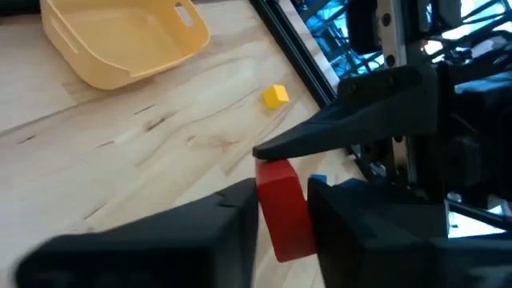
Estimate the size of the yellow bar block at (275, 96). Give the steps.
Real size ≈ 3.9 cm
Opposite edges: (264, 101), (285, 92)
Apparent size = √((285 − 264)² + (101 − 92)²) = 23 px
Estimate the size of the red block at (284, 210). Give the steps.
Real size ≈ 3.8 cm
Opposite edges: (270, 162), (299, 257)
Apparent size = √((299 − 270)² + (257 − 162)²) = 99 px
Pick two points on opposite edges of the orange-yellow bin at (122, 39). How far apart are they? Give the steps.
Real size ≈ 15.4 cm
Opposite edges: (54, 44), (205, 44)
Apparent size = 205 − 54 = 151 px
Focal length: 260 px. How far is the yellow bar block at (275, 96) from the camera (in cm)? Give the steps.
Distance = focal length × real size ÷ apparent size = 260 × 3.9 ÷ 23 = 44.1 cm
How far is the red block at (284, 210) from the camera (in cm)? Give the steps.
Distance = focal length × real size ÷ apparent size = 260 × 3.8 ÷ 99 = 10.0 cm
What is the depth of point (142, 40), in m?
0.317
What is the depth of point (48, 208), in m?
0.204
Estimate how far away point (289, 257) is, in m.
0.093
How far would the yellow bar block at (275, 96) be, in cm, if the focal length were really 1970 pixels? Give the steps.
Distance = focal length × real size ÷ apparent size = 1970 × 3.9 ÷ 23 = 334.0 cm
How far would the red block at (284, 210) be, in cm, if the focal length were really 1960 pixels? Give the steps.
Distance = focal length × real size ÷ apparent size = 1960 × 3.8 ÷ 99 = 75.2 cm
